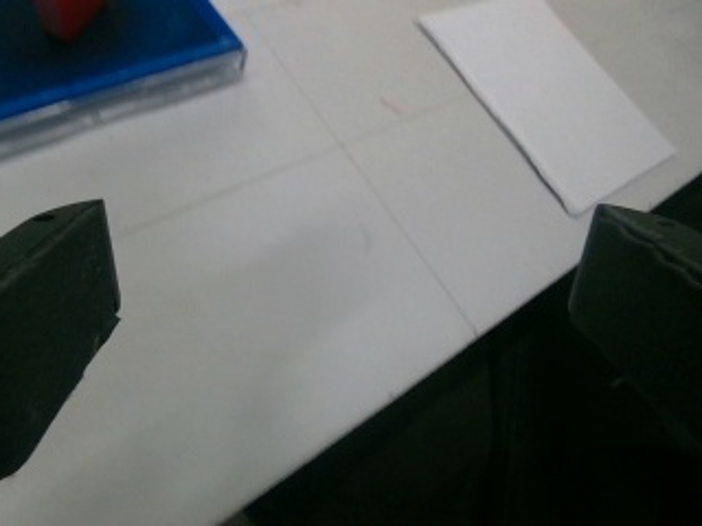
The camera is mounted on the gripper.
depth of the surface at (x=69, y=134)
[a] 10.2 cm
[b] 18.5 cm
b

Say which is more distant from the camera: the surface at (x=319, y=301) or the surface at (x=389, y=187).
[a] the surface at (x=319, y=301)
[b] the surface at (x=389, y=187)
b

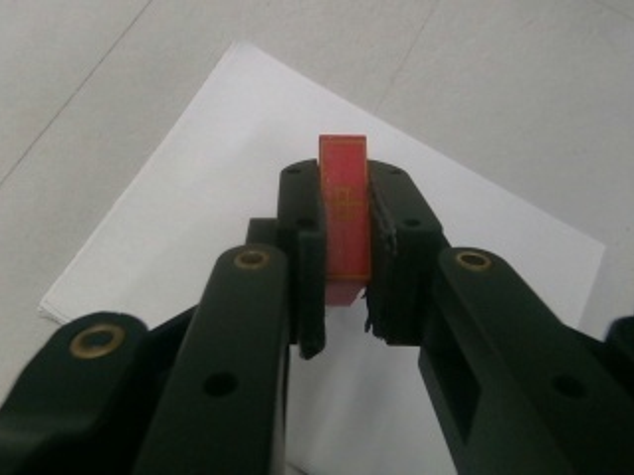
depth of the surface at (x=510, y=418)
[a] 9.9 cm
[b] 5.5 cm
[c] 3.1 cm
b

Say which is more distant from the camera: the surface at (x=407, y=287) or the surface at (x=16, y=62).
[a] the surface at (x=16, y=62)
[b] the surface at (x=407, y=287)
a

